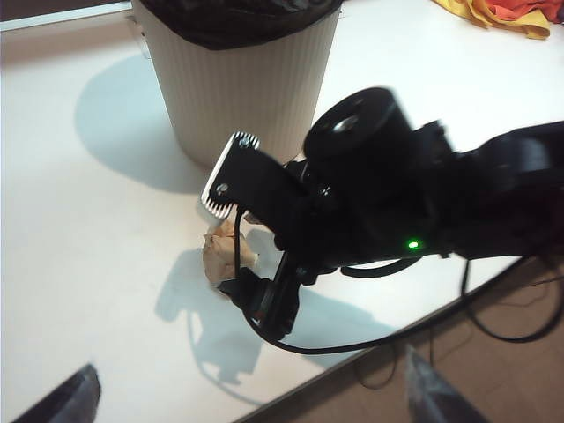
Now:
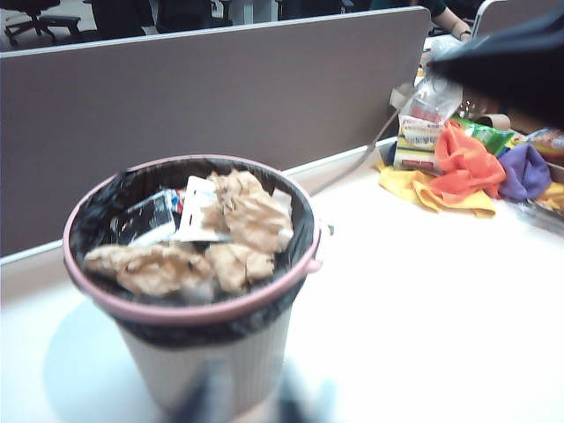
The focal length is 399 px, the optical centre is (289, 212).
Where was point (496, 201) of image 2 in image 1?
[553, 25]
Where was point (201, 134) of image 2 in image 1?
out of view
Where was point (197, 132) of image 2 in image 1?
out of view
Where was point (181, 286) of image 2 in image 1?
out of view
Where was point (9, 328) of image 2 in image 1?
[41, 81]
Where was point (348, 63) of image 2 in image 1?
out of view
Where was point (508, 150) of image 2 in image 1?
out of view
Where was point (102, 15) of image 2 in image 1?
out of view
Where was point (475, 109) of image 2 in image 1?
out of view
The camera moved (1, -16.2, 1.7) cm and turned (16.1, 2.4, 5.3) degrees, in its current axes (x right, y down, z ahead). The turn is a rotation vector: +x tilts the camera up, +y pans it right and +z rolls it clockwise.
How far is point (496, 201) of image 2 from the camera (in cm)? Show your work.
Match in image 1: (553, 25)
Lens distortion: small
Without the rotation = (553, 25) rotated by (-16.1, -2.4, -5.3) degrees = (496, 132)
Disparity in y = 132 - 201 = -69 px
Pixels from centre = 132 - 212 = -80 px
Depth = (focal length * move down - pixels from centre * move ahead) / disparity = (399 * (-16.2) - (-80) * 1.7) / (-69) = (-6463.8 - (-136)) / (-69) = -6327.8 / (-69) = 91.7 cm
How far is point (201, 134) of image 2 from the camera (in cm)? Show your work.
Match in image 1: out of view, so can't triangulate
Estimated depth ≈ 75.4 cm
